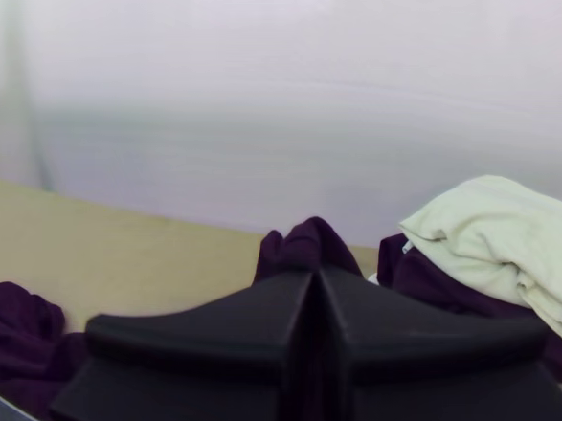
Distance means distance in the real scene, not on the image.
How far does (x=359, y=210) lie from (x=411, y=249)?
24.2 cm

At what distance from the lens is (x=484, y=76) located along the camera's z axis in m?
0.37

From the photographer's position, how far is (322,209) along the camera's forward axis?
0.53m

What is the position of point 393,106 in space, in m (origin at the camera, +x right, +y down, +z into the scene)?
(0.155, -0.145, 0.425)

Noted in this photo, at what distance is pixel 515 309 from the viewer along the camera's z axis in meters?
0.19

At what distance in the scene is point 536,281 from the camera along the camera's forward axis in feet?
0.61

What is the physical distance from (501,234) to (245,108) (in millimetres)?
387

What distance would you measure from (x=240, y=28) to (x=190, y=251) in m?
0.32

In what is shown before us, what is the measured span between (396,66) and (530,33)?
0.21 meters

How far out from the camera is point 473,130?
0.41 meters

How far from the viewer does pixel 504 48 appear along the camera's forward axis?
0.34 metres

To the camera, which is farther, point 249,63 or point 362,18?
point 249,63

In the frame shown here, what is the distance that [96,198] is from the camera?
0.65 meters

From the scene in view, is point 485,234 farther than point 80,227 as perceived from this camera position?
No

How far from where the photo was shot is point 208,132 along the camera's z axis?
511mm

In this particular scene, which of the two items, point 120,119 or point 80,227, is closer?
point 80,227

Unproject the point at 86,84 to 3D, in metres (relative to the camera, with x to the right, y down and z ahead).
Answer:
(-0.382, -0.229, 0.519)

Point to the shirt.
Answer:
(308, 244)
